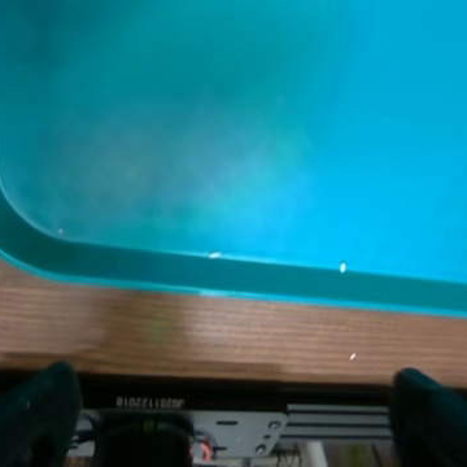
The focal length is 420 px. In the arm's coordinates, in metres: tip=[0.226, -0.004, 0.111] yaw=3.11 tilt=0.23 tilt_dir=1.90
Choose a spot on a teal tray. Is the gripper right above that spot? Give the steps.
Teal tray: pixel (374, 155)
Going straight down, the gripper lands at: (213, 145)
Gap right in the picture ≈ 0.076 m
Gap up in the picture ≈ -0.008 m
Picture right, in the arm's axes = (cos(yaw), sin(yaw)) = (cos(3.11), sin(3.11)) = (-1.000, 0.032)
Picture up, in the arm's axes = (-sin(yaw), cos(yaw)) = (-0.032, -1.000)
Move = gap right · picture right + gap up · picture up = 0.076 · (-1.000, 0.032) + (-0.008) · (-0.032, -1.000) = (-0.076, 0.010) m
Goal = tip + move = (0.226, -0.004) + (-0.076, 0.010) = (0.150, 0.006) m
Distance to move = √((-0.076)² + 0.010²) = 0.077 m
Lined up (within 0.02 m)? 0.077 ≥ 0.02, so no
